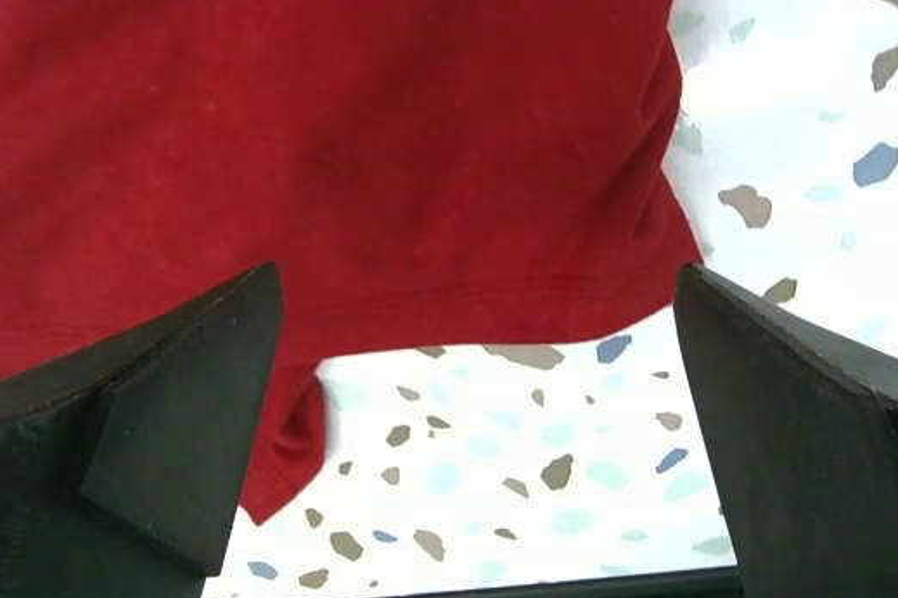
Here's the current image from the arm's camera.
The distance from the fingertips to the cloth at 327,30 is 9 centimeters.
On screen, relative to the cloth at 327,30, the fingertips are lower.
